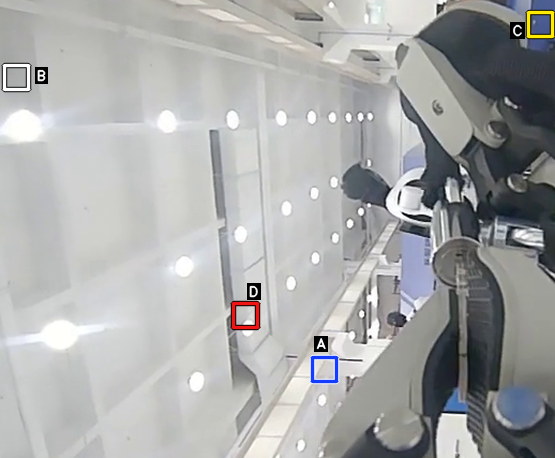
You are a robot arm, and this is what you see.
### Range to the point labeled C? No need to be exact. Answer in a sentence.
The point labeled C has a depth from the camera of 1.0 m.

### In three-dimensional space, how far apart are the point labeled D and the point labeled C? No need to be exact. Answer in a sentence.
The point labeled D and the point labeled C sit about 6.3 m from each other.

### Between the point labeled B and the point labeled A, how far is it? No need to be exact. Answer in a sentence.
The actual distance between the point labeled A and the point labeled B is close to 4.5 m.

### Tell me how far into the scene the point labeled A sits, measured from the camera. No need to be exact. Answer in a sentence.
The estimated depth of the point labeled A from the camera is 6.9 m.

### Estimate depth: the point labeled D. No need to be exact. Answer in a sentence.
The point labeled D has a depth from the camera of 7.0 m.

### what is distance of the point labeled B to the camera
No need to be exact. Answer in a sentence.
The picture puts the point labeled B at a depth of 5.5 m.

